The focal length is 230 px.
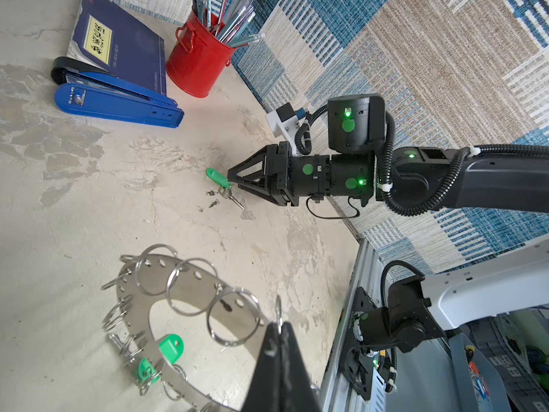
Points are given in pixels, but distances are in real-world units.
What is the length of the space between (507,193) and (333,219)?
39.0cm

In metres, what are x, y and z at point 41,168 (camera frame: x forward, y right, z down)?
(0.237, -0.233, -0.035)

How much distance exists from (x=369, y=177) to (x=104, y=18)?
1.575 feet

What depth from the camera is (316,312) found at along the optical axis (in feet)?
1.339

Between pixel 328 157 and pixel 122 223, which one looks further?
pixel 328 157

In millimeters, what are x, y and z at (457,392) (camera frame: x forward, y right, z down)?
(619, 480, 454)

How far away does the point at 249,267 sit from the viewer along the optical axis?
356mm

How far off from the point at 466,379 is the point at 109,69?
1002 millimetres

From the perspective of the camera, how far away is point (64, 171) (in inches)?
9.81

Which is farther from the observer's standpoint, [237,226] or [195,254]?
[237,226]

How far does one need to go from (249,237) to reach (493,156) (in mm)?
333

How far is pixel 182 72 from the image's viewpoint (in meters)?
0.435

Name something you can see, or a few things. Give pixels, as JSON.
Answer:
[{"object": "keyring", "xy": [189, 286]}]

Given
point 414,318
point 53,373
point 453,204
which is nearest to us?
point 53,373

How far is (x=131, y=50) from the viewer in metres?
0.393

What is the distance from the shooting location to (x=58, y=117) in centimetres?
27.1

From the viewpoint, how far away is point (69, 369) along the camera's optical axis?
188mm

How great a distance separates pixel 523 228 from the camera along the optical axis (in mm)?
544
